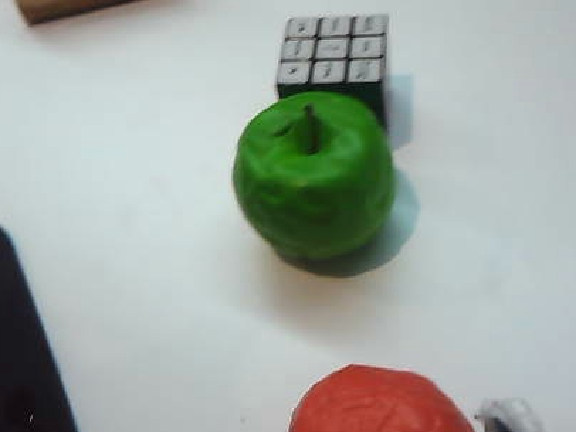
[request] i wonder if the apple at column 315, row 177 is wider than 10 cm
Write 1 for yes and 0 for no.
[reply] 0
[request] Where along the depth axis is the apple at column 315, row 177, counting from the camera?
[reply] 28.0 cm
